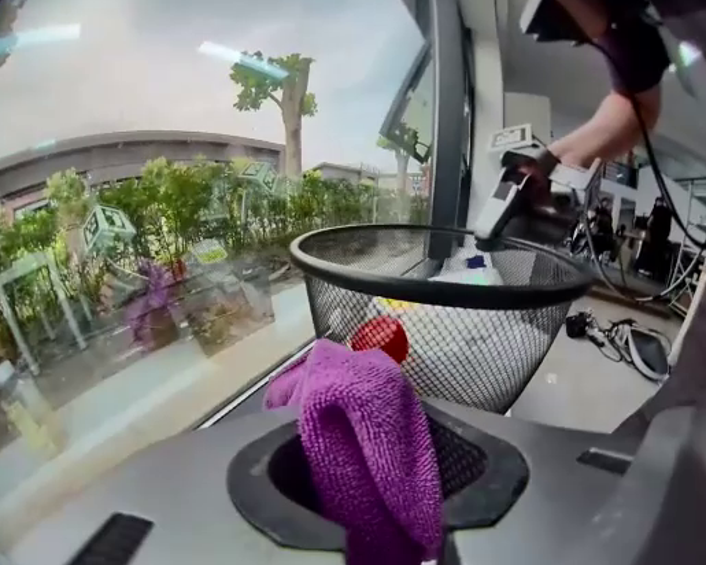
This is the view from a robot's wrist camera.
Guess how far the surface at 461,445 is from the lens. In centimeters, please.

~5.5 cm

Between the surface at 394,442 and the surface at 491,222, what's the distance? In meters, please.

~0.244 m

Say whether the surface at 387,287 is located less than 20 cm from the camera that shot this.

Yes

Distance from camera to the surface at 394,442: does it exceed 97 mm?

No

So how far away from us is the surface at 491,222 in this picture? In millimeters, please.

~207 mm

